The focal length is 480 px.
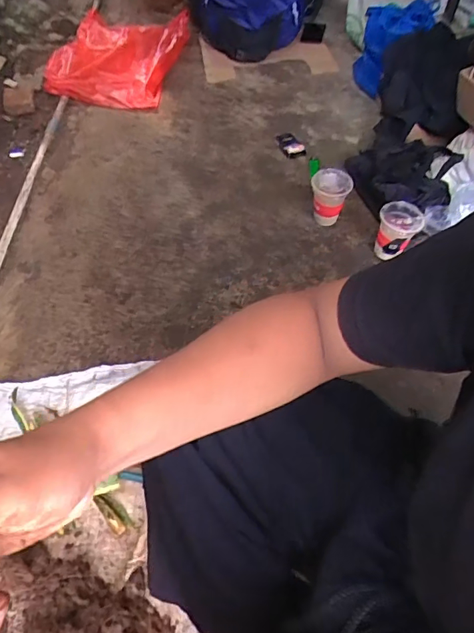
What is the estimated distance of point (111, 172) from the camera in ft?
4.41

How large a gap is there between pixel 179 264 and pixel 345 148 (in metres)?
0.67

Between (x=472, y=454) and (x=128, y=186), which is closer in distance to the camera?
(x=472, y=454)

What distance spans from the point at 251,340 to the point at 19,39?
1.82 m

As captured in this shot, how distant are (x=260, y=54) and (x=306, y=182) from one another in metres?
0.89

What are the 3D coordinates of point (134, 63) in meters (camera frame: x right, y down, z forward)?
(-0.356, -0.873, 1.666)

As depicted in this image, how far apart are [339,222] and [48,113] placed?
101.4cm

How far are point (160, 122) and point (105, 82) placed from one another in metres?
0.30

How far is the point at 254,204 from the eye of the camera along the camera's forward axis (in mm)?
1206

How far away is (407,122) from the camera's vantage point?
4.431 feet

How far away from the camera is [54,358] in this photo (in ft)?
3.13

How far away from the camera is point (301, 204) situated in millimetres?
1239

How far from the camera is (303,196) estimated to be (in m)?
1.27

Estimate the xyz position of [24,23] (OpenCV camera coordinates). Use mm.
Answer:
(-765, -1052, 1733)

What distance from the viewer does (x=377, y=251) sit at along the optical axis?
3.686ft

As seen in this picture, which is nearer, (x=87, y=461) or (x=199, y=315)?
(x=87, y=461)

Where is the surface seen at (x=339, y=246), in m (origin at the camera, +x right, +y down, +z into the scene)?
(0.247, -0.169, 1.160)

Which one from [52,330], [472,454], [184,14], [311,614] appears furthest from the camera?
[184,14]

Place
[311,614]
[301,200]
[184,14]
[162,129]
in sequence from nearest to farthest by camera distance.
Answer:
[311,614], [301,200], [162,129], [184,14]

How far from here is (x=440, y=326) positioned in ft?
1.11

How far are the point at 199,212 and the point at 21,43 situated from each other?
1.06 metres

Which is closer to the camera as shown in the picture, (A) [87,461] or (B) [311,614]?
(A) [87,461]

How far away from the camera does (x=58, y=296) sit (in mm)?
1065
